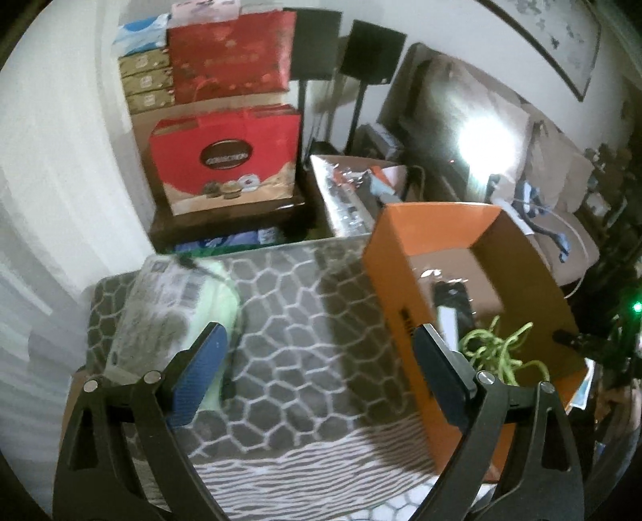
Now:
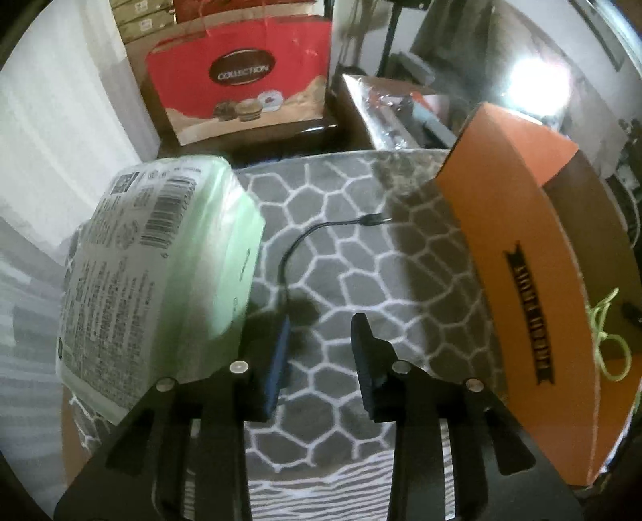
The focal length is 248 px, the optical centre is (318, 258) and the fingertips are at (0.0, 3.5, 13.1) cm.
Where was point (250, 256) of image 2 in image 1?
[231, 315]
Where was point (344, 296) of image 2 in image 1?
[288, 340]
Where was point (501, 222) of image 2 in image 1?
[395, 290]
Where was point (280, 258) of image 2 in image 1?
[249, 317]
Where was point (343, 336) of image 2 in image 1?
[287, 365]
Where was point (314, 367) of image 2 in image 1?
[268, 383]
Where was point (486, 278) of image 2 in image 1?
[393, 329]
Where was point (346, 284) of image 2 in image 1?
[290, 333]
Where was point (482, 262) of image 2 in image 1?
[389, 317]
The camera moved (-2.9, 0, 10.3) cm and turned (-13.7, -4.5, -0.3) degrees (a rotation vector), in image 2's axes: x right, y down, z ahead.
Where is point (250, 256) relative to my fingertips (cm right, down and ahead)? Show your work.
Match in image 1: (231, 315)
Lens distortion: small
Corrected for the turn = (231, 315) rotated by (13.7, 4.5, 0.3) degrees = (254, 254)
Parallax in x = 254 - 250 = 4 px, too small to triangulate
Depth ≈ 13.8 cm
Right of the camera = (x - centre x) × depth / focal length = (250 - 318) × 13.8 / 248 = -3.8 cm
Down from the camera = (y - centre y) × depth / focal length = (256 - 258) × 13.8 / 248 = -0.1 cm
From the fingertips = (right, down, depth) - fingertips = (-3.8, -0.1, 13.8) - (0.0, 3.5, 13.1) = (-3.8, -3.6, 0.7) cm
Would closing now pinch that exact spot? no
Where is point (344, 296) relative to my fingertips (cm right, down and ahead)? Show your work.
Match in image 1: (288, 340)
Lens distortion: small
Corrected for the turn = (288, 340) rotated by (13.7, 4.5, 0.3) degrees = (308, 278)
Parallax in x = 308 - 344 = -36 px
Pixels from centre = 308 - 318 = -10 px
Depth = (focal length × move right - pixels from centre × move ahead) / parallax = (248 × (-2.9) - (-10) × 10.3) / (-36) = (-719.2 - (-103)) / (-36) = -616.2 / (-36) = 17.1 cm
Right of the camera = (x - centre x) × depth / focal length = (344 - 318) × 17.1 / 248 = 1.8 cm
Down from the camera = (y - centre y) × depth / focal length = (296 - 258) × 17.1 / 248 = 2.6 cm
From the fingertips = (right, down, depth) - fingertips = (1.8, 2.6, 17.1) - (0.0, 3.5, 13.1) = (1.8, -0.9, 4.0) cm
Would closing now pinch that exact spot? no
